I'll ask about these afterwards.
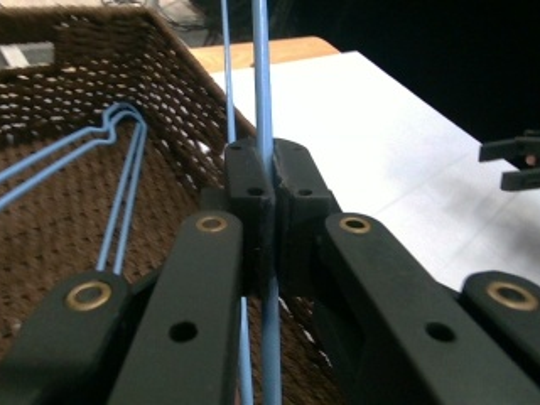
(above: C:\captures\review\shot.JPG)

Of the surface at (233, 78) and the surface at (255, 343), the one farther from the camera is the surface at (233, 78).
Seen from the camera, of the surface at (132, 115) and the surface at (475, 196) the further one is the surface at (475, 196).
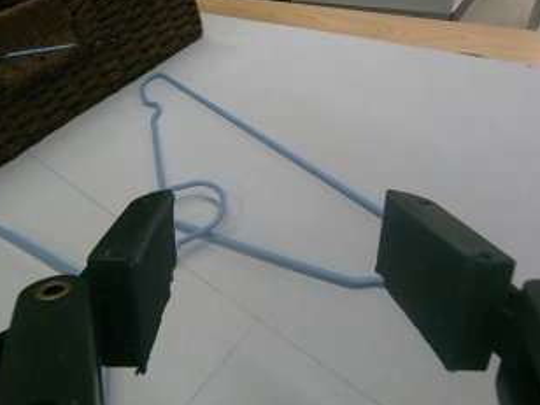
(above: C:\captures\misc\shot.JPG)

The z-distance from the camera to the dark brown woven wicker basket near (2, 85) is 31.1 centimeters.
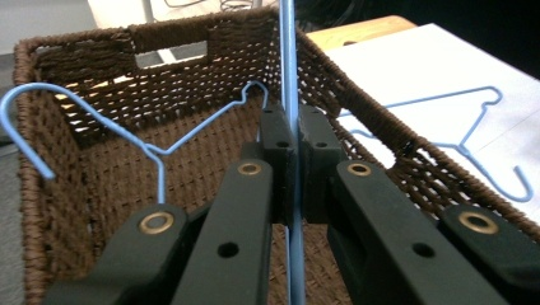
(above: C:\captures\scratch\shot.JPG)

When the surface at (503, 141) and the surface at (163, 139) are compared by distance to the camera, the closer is the surface at (163, 139).
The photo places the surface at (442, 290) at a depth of 4.6 centimeters.
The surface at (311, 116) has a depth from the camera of 11.0 centimeters.
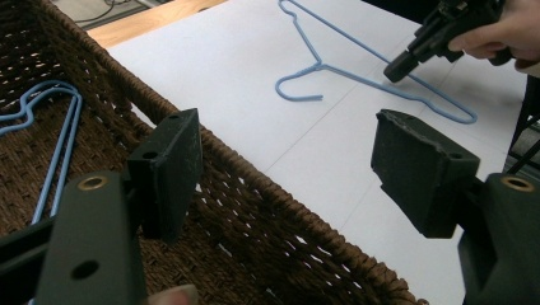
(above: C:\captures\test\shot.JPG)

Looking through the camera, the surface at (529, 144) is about 119.8 centimeters away.
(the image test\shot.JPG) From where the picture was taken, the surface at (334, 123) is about 33.7 centimeters away.
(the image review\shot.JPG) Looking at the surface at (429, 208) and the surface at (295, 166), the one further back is the surface at (429, 208).
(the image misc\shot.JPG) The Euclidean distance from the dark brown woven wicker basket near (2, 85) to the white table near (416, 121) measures 34.5 centimeters.
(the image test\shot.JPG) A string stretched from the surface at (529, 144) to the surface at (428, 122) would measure 125.0 centimeters.
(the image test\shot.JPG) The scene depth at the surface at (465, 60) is 45.9 centimeters.
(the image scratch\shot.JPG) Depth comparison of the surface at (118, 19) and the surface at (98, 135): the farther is the surface at (118, 19).
